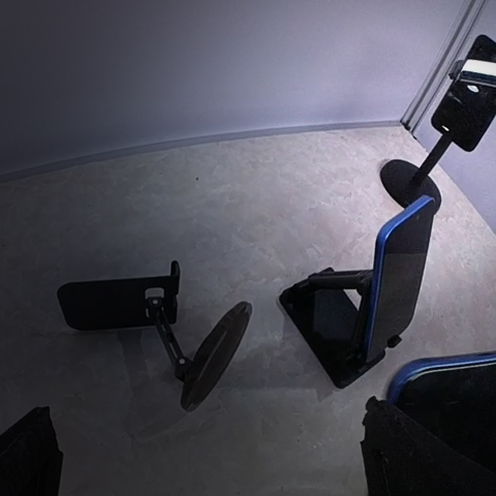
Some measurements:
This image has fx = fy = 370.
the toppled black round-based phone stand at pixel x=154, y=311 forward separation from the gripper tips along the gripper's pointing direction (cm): 17
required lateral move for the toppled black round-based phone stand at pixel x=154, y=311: left
